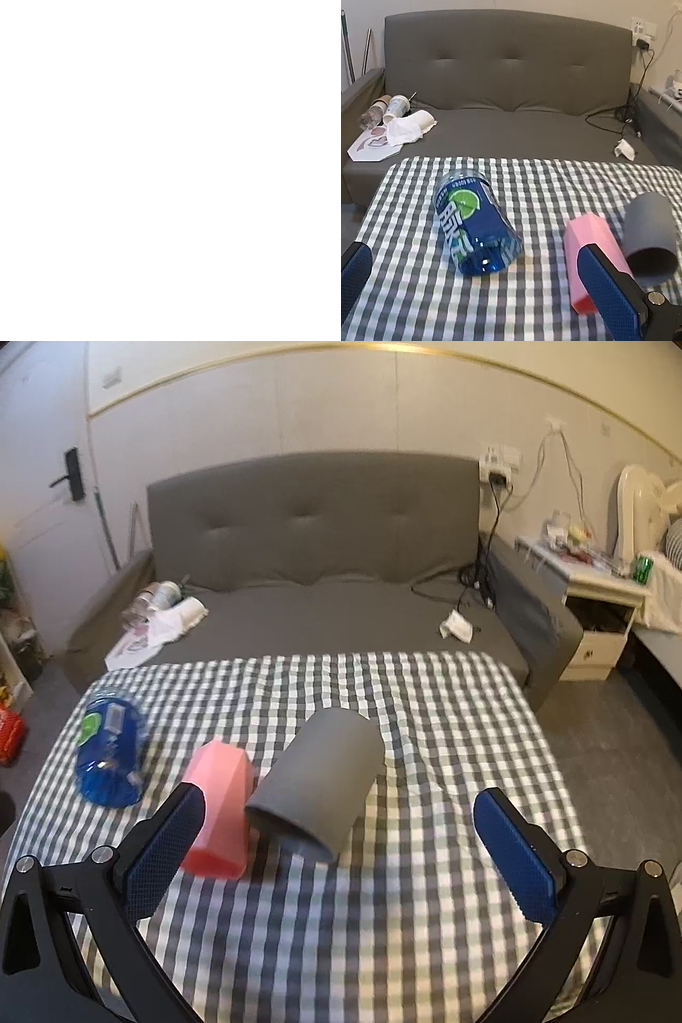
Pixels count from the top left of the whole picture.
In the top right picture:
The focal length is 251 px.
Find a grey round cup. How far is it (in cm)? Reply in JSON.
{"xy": [648, 237], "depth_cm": 20.6}
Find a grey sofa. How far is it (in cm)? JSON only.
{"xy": [504, 91], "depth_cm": 105.6}
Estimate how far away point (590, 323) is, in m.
0.199
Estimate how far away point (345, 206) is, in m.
1.042
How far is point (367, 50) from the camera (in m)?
1.086
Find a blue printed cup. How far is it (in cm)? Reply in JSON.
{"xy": [475, 227], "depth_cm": 22.8}
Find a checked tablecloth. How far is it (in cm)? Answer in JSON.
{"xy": [484, 335], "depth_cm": 19.8}
